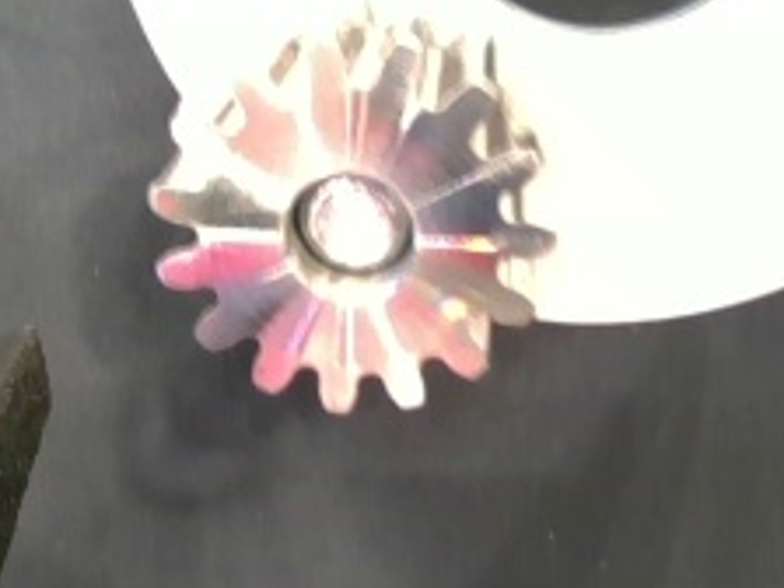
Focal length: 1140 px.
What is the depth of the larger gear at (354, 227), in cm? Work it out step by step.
Actual size: about 4.5 cm
Endpoints: (203, 316), (517, 132)
Apparent size = sqrt((517 - 203)^2 + (316 - 132)^2) = 364 px
Depth = focal length * actual size / apparent size = 1140 * 4.5 / 364 = 14.1 cm
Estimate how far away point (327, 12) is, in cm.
15.8
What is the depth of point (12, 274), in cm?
19.2
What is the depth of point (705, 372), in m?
0.19
